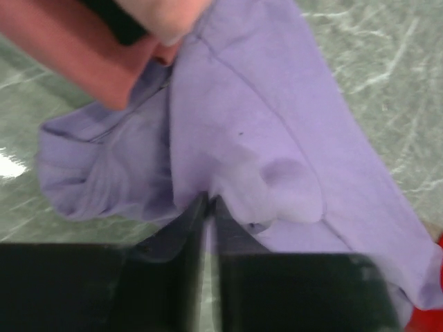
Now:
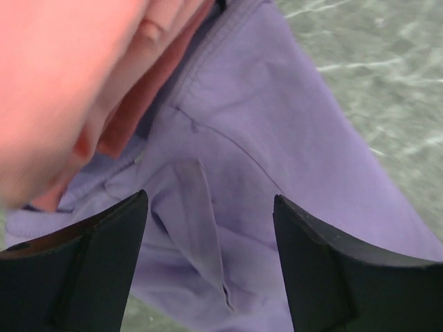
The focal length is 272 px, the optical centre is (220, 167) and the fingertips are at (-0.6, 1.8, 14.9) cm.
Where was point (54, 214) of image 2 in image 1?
[86, 145]
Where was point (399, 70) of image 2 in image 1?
[347, 22]
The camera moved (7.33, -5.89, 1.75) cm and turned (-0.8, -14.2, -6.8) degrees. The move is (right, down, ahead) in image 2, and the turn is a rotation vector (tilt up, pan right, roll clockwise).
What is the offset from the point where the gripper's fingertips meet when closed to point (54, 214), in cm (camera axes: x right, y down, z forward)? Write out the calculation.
Same point in image 1: (86, 145)
Lens distortion: small
Corrected for the turn = (86, 145) rotated by (0.8, 14.2, 6.8) degrees = (165, 132)
Shift in x = 165 − 54 = 111 px
Pixels from centre = 165 − 220 = -55 px
Depth = (focal length × move right − pixels from centre × move ahead) ÷ shift = (272 × 7.33 − (-55) × 1.75) ÷ 111 = (1993.76 − (-96.25)) ÷ 111 = 2090.01 ÷ 111 = 18.8 cm
Right of the camera = (x − centre x) × depth ÷ focal length = (54 − 220) × 18.8 ÷ 272 = -11.5 cm
Down from the camera = (y − centre y) × depth ÷ focal length = (214 − 167) × 18.8 ÷ 272 = 3.2 cm
From the fingertips = (right, down, depth) − fingertips = (-11.5, 3.2, 18.8) − (-0.6, 1.8, 14.9) = (-10.9, 1.4, 3.9) cm
Between the fingers? no
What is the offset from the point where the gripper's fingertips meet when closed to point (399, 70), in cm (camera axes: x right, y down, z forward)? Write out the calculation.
Same point in image 1: (347, 22)
Lens distortion: small
Corrected for the turn = (347, 22) rotated by (0.8, 14.2, 6.8) degrees = (465, 14)
Shift in x = 465 − 399 = 66 px
Pixels from centre = 465 − 220 = 245 px
Depth = (focal length × move right − pixels from centre × move ahead) ÷ shift = (272 × 7.33 − 245 × 1.75) ÷ 66 = (1993.76 − 428.75) ÷ 66 = 1565.01 ÷ 66 = 23.7 cm
Right of the camera ≈ 15.9 cm
Down from the camera ≈ -8.5 cm
From the fingertips = (right, down, depth) − fingertips = (15.9, -8.5, 23.7) − (-0.6, 1.8, 14.9) = (16.5, -10.3, 8.8) cm
Between the fingers? no
